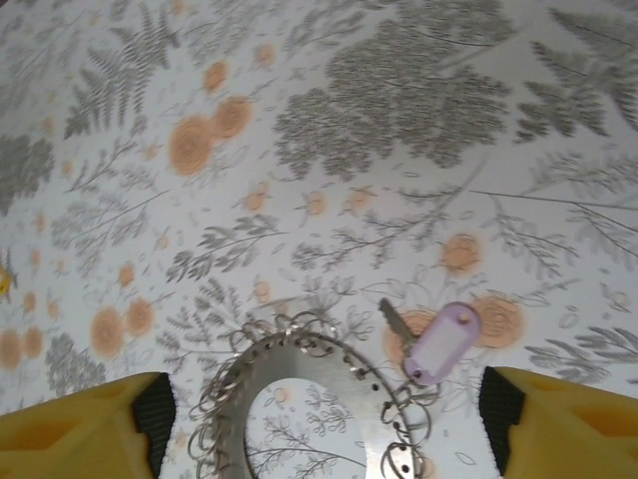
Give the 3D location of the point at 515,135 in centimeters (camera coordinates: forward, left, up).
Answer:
(20.3, -10.2, 5.4)

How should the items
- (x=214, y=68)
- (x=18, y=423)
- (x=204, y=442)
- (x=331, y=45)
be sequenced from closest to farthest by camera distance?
(x=18, y=423) → (x=331, y=45) → (x=204, y=442) → (x=214, y=68)

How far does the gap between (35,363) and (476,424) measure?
391mm

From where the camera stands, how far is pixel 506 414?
0.256ft

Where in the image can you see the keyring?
(329,364)

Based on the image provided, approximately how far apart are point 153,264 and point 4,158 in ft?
0.845

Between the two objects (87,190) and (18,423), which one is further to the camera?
(87,190)

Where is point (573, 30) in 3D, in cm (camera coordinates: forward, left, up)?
(19.4, -12.7, 10.5)

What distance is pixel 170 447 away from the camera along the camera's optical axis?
0.288 metres

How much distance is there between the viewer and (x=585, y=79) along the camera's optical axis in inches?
7.52

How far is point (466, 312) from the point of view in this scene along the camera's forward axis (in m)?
0.207

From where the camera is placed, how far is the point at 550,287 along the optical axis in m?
0.191

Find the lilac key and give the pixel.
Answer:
[438,342]

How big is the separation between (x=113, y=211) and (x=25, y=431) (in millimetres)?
303

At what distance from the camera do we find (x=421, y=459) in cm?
21.1

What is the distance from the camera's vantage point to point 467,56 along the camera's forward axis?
216 mm

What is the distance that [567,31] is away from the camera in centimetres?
19.6

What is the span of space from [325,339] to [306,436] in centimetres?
6.2

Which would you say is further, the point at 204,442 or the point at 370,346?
the point at 204,442
